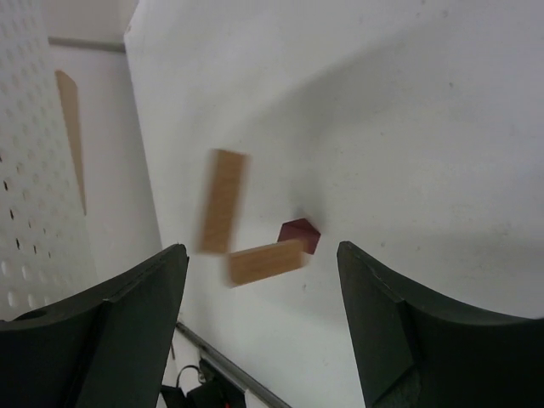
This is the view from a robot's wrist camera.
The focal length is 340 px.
I want to know how far pixel <398, 98> is from the camera.
It's 0.243 m away.
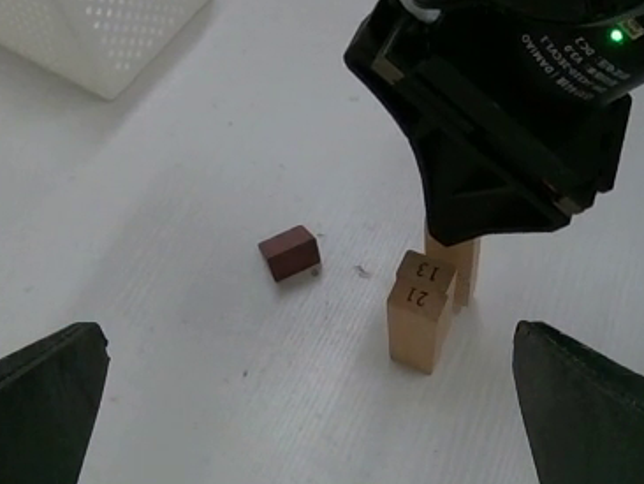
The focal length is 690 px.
I want to know how far pixel <356, 169> is from the camera.
It's 0.431 m away.
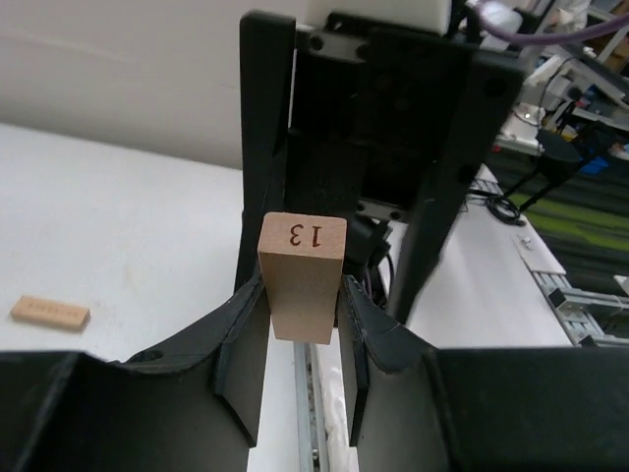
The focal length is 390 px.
I want to know how far pixel <62, 132> is from the camera.
It's 0.732 m away.
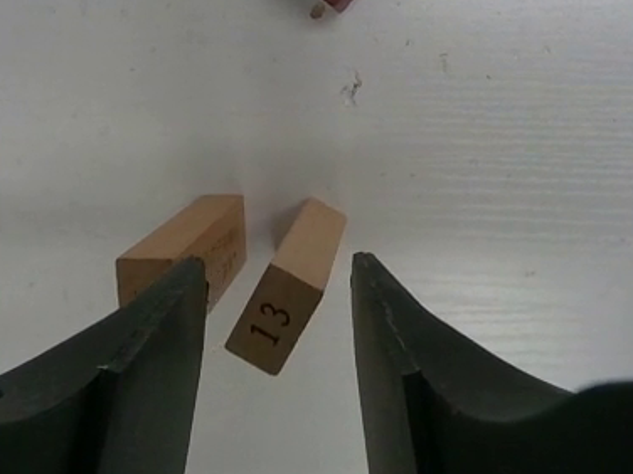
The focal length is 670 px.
I want to know how far pixel <253, 261> is from the camera.
It's 0.231 m away.
